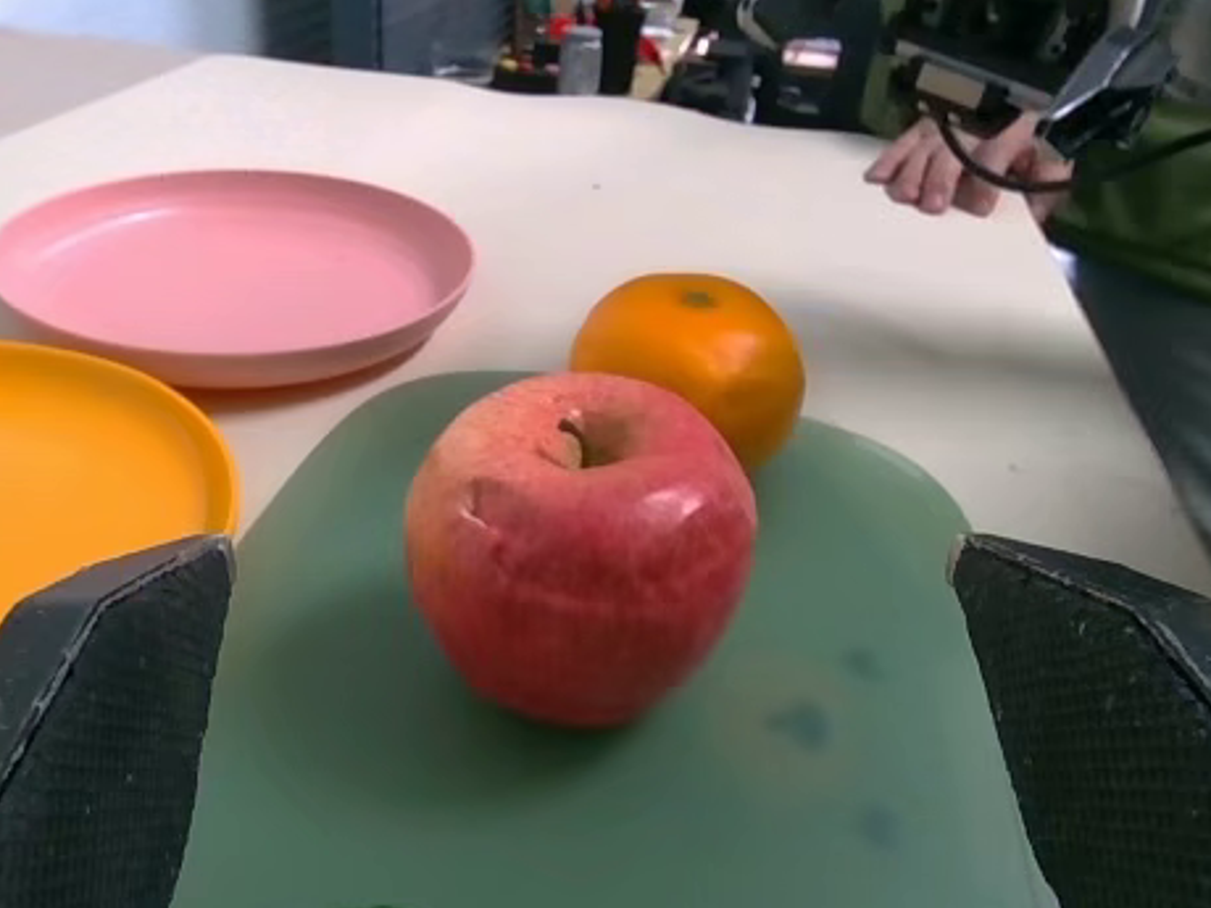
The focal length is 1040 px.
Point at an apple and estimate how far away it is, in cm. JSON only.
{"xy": [583, 509], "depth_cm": 20.4}
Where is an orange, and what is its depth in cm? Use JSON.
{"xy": [688, 332], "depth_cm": 30.4}
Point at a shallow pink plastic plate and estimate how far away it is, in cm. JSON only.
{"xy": [225, 277], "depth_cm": 43.7}
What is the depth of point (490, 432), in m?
0.223
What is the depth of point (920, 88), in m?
0.297
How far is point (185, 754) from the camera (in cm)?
8.8
